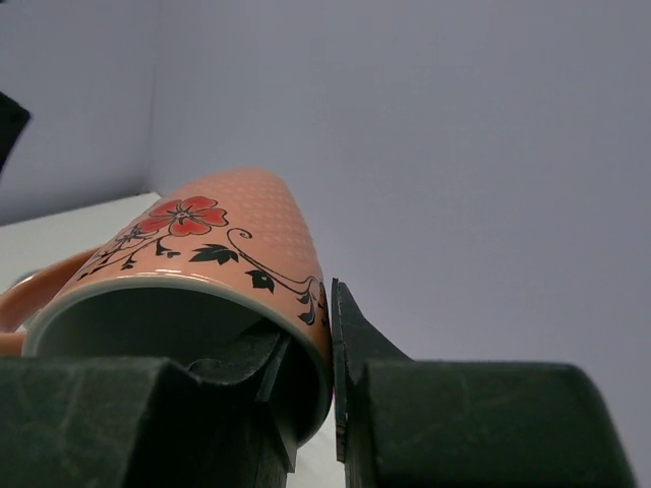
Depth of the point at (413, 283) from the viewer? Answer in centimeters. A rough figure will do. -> It's 64 centimeters away.
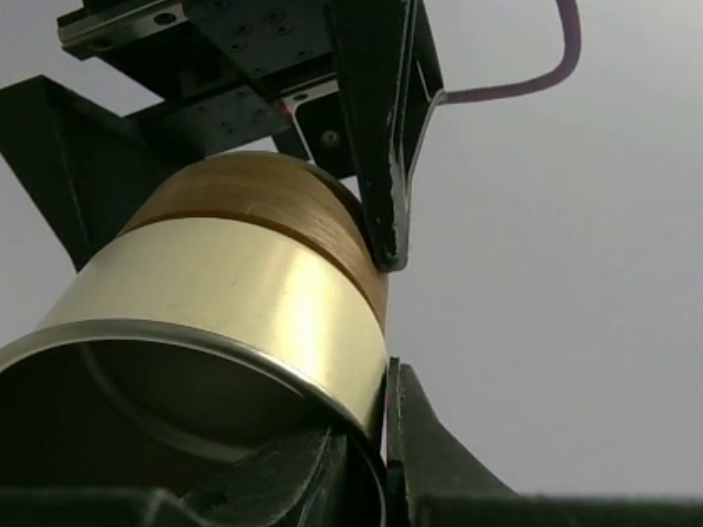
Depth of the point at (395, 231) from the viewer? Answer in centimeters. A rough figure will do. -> It's 16 centimeters away.
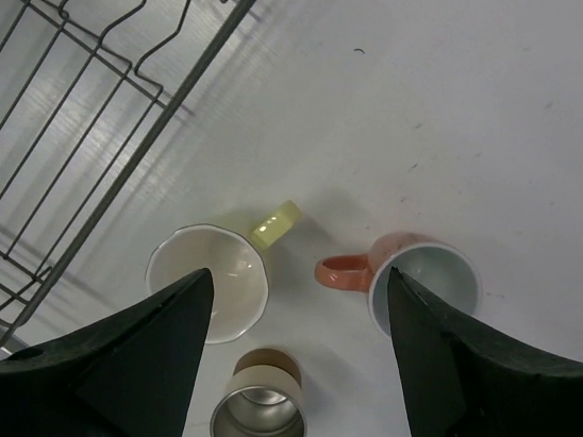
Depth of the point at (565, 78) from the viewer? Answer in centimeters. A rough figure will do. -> It's 36 centimeters away.
